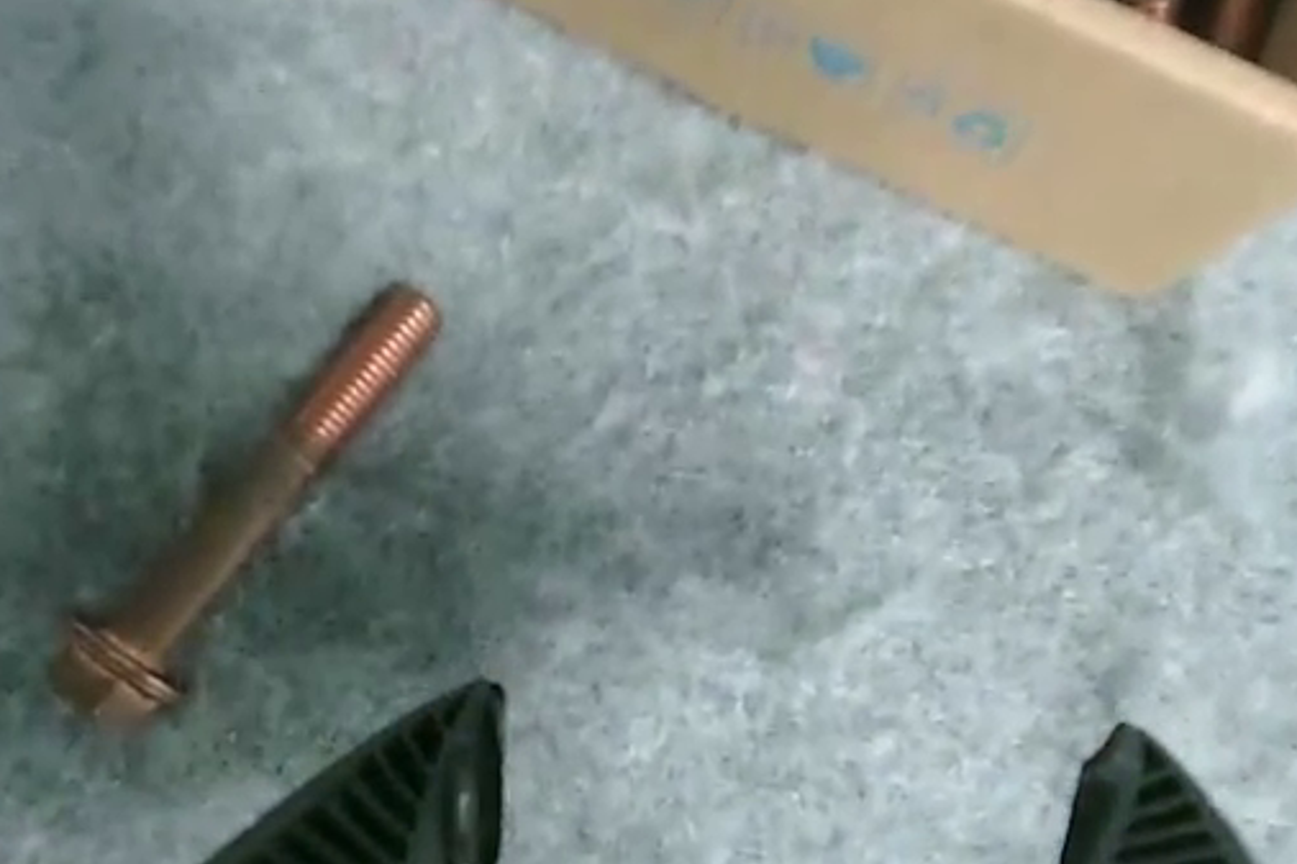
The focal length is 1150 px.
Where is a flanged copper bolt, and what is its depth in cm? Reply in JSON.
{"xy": [114, 667], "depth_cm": 15.4}
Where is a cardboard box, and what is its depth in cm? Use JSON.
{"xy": [831, 14], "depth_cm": 15.2}
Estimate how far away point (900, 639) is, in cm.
17.1
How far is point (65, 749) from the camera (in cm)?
16.1
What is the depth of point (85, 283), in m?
0.172
